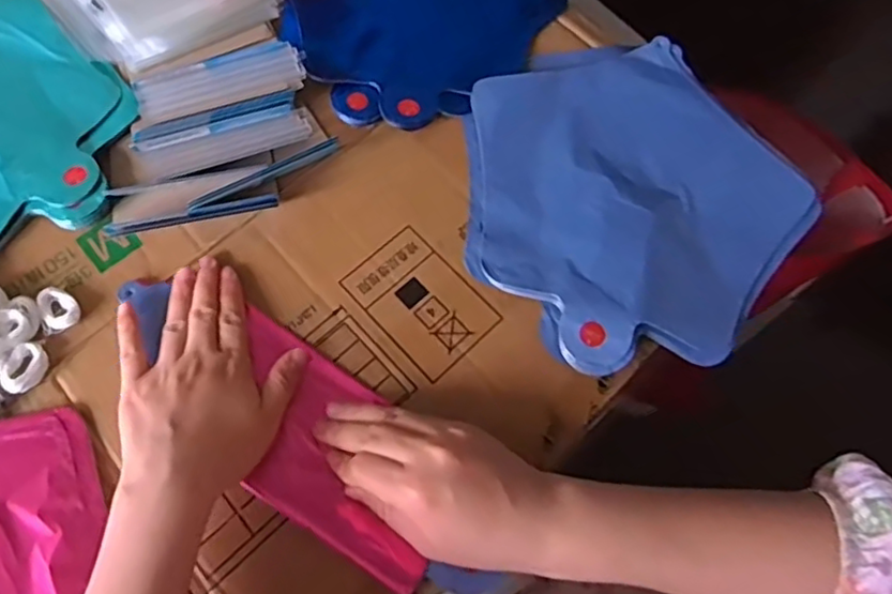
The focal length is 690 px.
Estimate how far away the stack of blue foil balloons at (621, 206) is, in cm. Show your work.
Edge pixels: (469, 206), (820, 206)
Real size ~ 24.7 cm
Size in the image = 820 - 469 = 351 px
Distance from the camera = focal length * real size / size in the image = 690 * 24.7 / 351 = 48.6 cm
